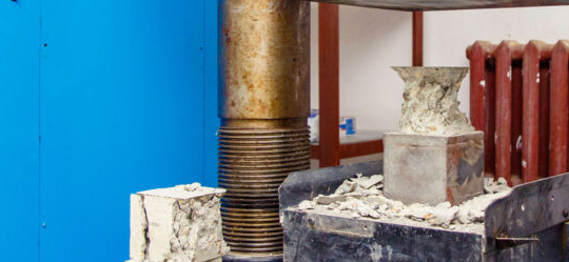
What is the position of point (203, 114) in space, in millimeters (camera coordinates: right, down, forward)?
(-221, -49, 2205)

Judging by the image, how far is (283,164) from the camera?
174 centimetres

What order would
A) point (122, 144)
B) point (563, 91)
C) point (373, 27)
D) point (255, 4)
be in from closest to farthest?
point (255, 4) < point (122, 144) < point (563, 91) < point (373, 27)

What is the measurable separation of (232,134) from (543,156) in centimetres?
146

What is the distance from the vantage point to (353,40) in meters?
3.50

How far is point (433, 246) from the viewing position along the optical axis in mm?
1241

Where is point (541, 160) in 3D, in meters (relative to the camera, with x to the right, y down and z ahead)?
(0.94, 0.11, 2.75)

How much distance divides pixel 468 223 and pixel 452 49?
1973mm

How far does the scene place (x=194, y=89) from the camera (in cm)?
216

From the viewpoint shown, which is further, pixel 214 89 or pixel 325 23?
pixel 325 23

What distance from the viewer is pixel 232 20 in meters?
1.73

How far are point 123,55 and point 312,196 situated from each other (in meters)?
0.73

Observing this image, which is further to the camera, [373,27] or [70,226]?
[373,27]

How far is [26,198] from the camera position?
183cm

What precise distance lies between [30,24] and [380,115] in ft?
6.26

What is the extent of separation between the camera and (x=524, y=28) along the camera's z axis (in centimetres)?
289

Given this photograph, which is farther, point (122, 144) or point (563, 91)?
point (563, 91)

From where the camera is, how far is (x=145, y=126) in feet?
6.77

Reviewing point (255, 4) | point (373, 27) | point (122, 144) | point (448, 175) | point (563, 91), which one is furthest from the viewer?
point (373, 27)

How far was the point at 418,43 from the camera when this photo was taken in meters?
3.19

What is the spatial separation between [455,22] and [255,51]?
1612mm

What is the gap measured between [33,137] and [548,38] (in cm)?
191

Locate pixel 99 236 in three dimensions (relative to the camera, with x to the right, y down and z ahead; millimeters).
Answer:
(-447, 255, 1990)
